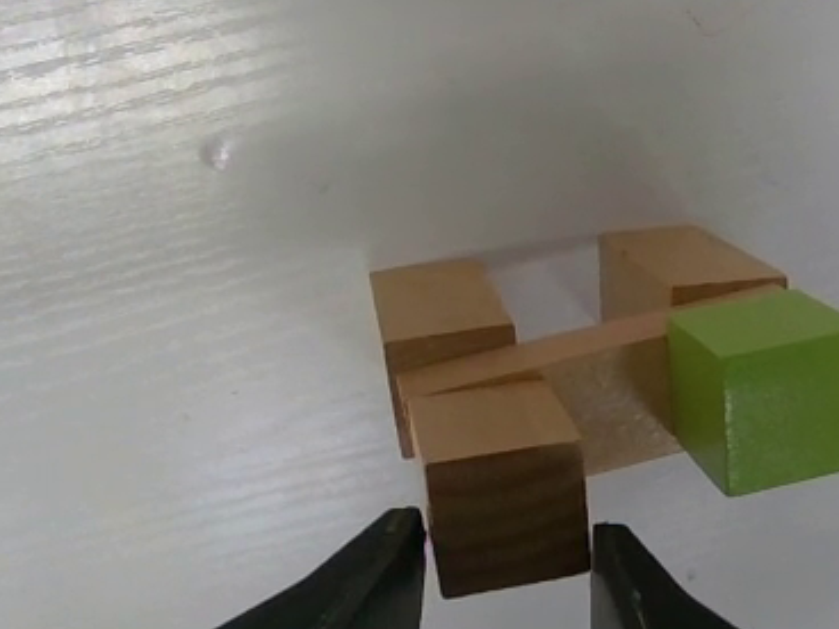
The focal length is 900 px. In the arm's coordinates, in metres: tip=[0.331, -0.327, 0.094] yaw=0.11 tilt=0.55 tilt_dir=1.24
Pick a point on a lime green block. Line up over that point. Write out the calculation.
Lime green block: at (769, 370)
Going straight down, the gripper lands at: (501, 534)
Offset right in the picture ≈ 0.039 m
Offset up in the picture ≈ 0.029 m
Picture right, in the arm's axes = (cos(yaw), sin(yaw)) = (cos(0.11), sin(0.11)) = (0.994, 0.110)
Picture up, in the arm's axes = (-sin(yaw), cos(yaw)) = (-0.110, 0.994)
Move = offset right × picture right + offset up × picture up = 0.039 × (0.994, 0.110) + 0.029 × (-0.110, 0.994) = (0.036, 0.033) m
Goal = tip + move = (0.331, -0.327) + (0.036, 0.033) = (0.367, -0.294) m
Distance to move = √(0.036² + 0.033²) = 0.049 m
Lined up to begin with (within 0.02 m)? 0.049 ≥ 0.02, so no
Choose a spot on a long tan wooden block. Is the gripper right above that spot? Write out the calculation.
Long tan wooden block: at (438, 311)
Going straight down, the gripper lands at: (501, 534)
Offset right in the picture ≈ -0.004 m
Offset up in the picture ≈ 0.029 m
Picture right, in the arm's axes = (cos(yaw), sin(yaw)) = (cos(0.11), sin(0.11)) = (0.994, 0.110)
Picture up, in the arm's axes = (-sin(yaw), cos(yaw)) = (-0.110, 0.994)
Move = offset right × picture right + offset up × picture up = -0.004 × (0.994, 0.110) + 0.029 × (-0.110, 0.994) = (-0.007, 0.028) m
Goal = tip + move = (0.331, -0.327) + (-0.007, 0.028) = (0.324, -0.299) m
Distance to move = √((-0.007)² + 0.028²) = 0.029 m
Lined up (within 0.02 m)? 0.029 ≥ 0.02, so no
